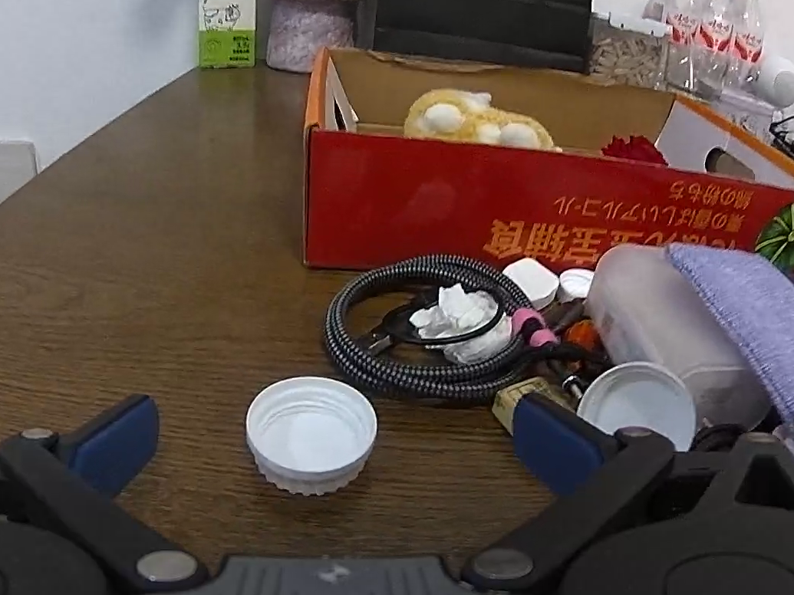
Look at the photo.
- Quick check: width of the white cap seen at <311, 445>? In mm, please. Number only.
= 40
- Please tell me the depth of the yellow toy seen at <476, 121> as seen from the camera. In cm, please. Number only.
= 35.9
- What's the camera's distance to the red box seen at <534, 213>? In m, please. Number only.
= 0.262
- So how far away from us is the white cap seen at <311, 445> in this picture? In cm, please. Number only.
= 16.9
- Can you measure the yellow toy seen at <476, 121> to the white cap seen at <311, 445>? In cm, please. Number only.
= 25.9
